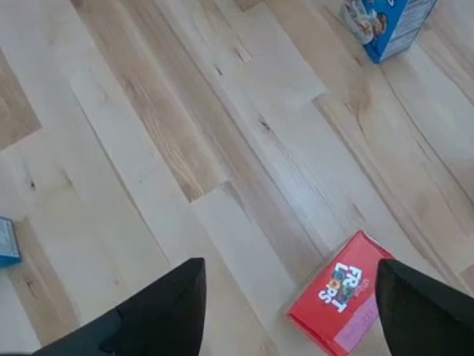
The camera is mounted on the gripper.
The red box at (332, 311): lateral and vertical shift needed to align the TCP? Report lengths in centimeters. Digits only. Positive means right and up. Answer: [3.6, -8.8]
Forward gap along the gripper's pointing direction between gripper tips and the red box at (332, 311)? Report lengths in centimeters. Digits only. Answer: 10.9
